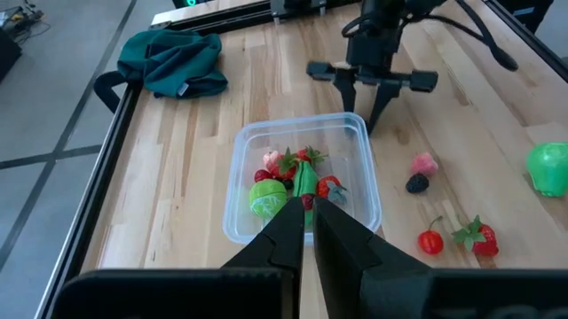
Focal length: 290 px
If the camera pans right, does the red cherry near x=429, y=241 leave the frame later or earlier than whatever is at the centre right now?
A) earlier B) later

B) later

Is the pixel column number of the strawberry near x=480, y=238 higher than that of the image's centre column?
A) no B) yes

B) yes

